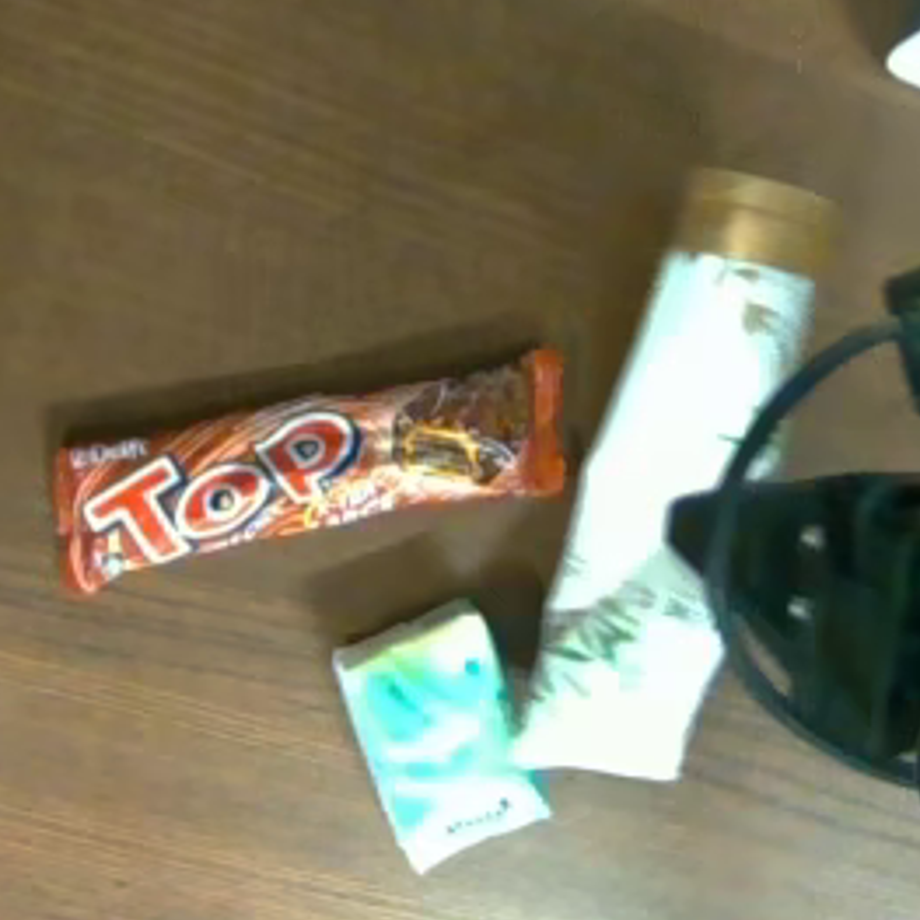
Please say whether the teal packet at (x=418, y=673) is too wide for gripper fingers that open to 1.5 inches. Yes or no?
Yes.

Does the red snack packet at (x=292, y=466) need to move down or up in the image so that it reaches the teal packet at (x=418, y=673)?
Down.

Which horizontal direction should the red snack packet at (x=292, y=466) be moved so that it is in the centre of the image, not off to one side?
Right.

